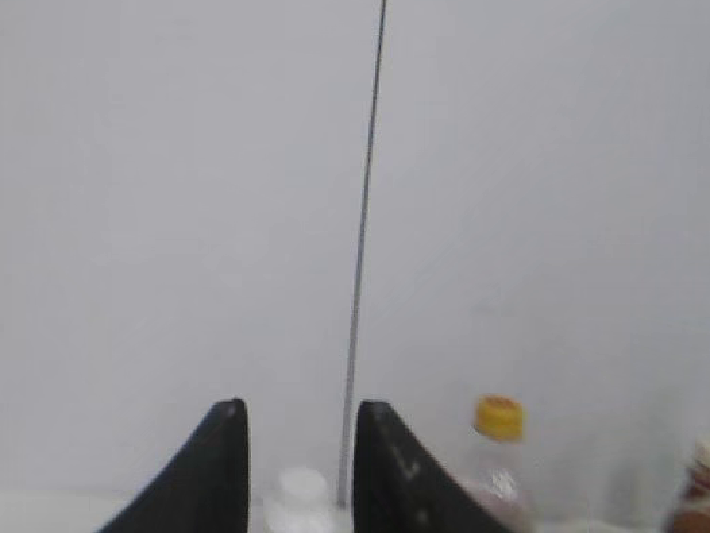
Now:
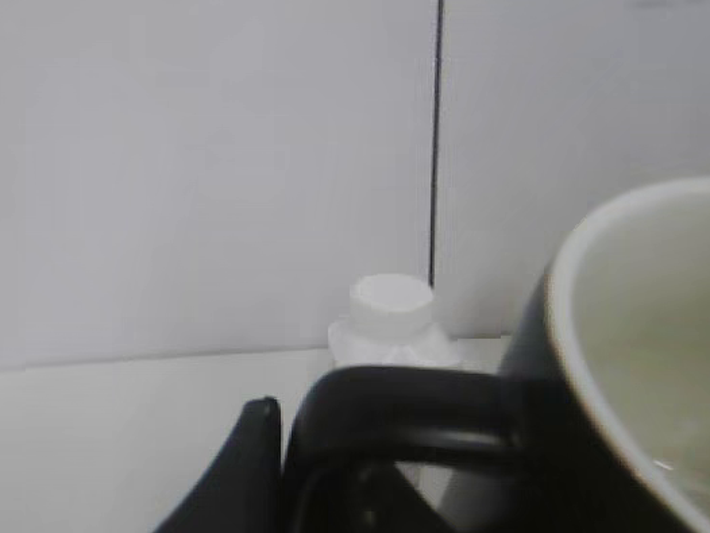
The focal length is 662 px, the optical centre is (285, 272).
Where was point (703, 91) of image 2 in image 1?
[520, 370]
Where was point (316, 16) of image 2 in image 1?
[286, 296]
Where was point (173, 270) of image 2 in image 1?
[170, 437]
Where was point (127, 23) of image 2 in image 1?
[171, 285]
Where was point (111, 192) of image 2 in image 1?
[140, 381]
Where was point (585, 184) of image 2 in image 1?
[446, 417]
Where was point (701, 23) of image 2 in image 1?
[517, 331]
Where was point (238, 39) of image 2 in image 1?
[237, 302]
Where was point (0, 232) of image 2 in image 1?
[61, 397]
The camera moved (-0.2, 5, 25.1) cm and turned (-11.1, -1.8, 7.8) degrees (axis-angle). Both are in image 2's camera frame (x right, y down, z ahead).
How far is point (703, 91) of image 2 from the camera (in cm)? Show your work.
In image 1: (520, 370)
Lens distortion: small
Corrected for the turn = (520, 370) rotated by (11.1, 1.8, -7.8) degrees = (545, 207)
Parallax in x = 545 - 703 = -158 px
Pixels from centre = 545 - 285 = 260 px
Depth = (focal length * move right - pixels from centre * move ahead) / parallax = (662 * (-0.2) - 260 * 25.1) / (-158) = (-132.4 - 6526) / (-158) = -6658.4 / (-158) = 42.1 cm
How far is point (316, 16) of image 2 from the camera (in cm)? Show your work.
In image 1: (286, 296)
Lens distortion: small
Corrected for the turn = (286, 296) rotated by (11.1, 1.8, -7.8) degrees = (301, 165)
Parallax in y = 165 - 16 = 149 px
Pixels from centre = 165 - 272 = -107 px
Depth = (focal length * move down - pixels from centre * move ahead) / parallax = (662 * 5 - (-107) * 25.1) / 149 = (3310 - (-2685.7)) / 149 = 5995.7 / 149 = 40.2 cm
